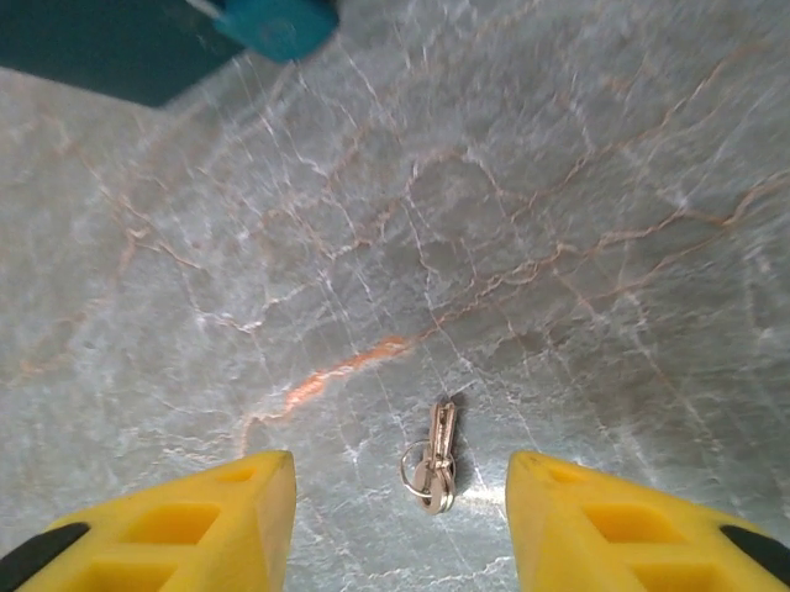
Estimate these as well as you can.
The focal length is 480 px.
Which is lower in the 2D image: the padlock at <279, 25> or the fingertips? The fingertips
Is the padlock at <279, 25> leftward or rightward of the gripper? Left
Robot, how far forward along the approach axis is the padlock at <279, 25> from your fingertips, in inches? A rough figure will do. 3 inches
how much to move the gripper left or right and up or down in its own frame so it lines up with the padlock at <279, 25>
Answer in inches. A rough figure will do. 1 inch to the left, then 3 inches up
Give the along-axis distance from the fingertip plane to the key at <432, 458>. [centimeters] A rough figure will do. 3 centimeters
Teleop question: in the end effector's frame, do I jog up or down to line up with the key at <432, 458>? Down
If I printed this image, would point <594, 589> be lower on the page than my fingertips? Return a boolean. True
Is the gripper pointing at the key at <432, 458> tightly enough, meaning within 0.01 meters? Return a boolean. False
